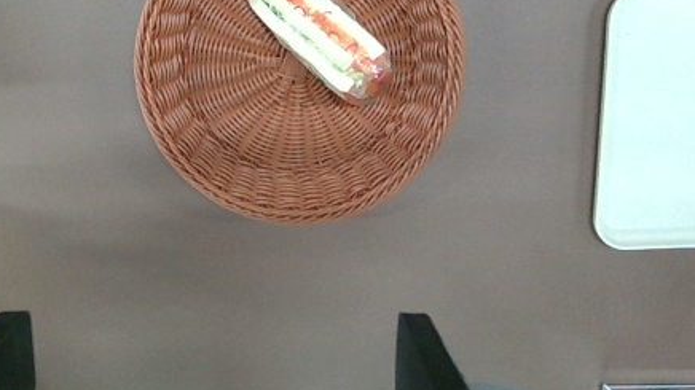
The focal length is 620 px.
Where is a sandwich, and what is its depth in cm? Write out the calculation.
Pixel: (319, 34)
Edge pixels: (296, 54), (340, 8)
Span in pixels = √((340 - 296)² + (54 - 8)²) = 64 px
Actual span ≈ 5.1 cm
Depth = focal length × actual span / span in pixels = 620 × 5.1 / 64 = 49.4 cm
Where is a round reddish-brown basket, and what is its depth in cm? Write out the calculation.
Pixel: (200, 101)
Edge pixels: (134, 58), (464, 58)
Span in pixels = 464 - 134 = 330 px
Actual span ≈ 29.3 cm
Depth = focal length × actual span / span in pixels = 620 × 29.3 / 330 = 55.0 cm
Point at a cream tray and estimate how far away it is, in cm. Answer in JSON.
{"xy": [692, 118], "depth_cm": 60.8}
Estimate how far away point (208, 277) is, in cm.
64.9
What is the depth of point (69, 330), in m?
0.663
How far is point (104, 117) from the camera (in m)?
0.618
